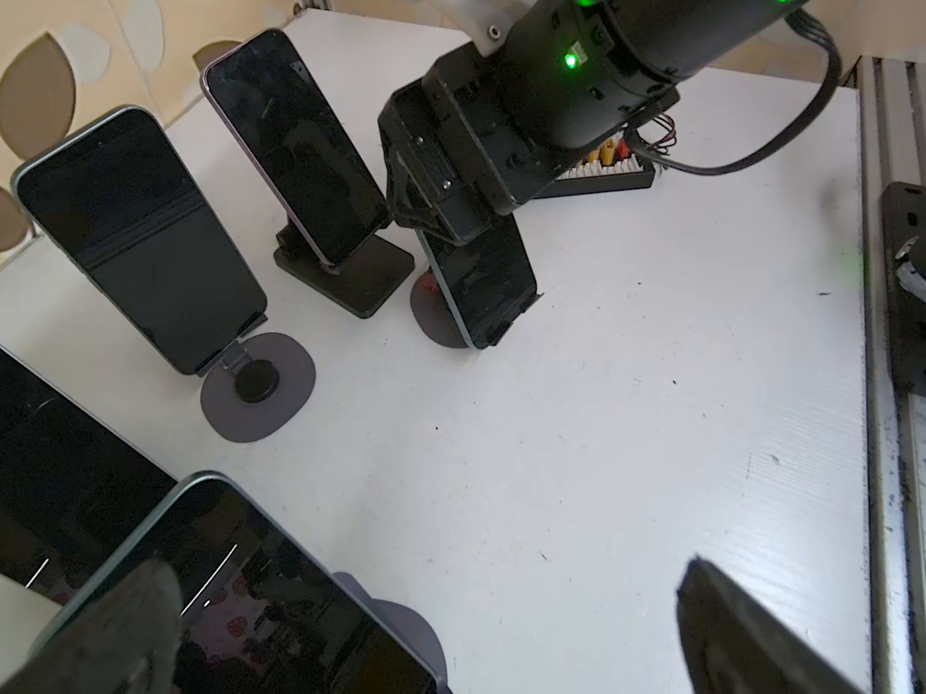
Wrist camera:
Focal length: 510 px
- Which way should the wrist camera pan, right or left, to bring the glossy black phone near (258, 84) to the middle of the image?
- left
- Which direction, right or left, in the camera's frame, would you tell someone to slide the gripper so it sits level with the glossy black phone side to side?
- left
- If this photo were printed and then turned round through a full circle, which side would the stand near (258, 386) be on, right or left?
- left
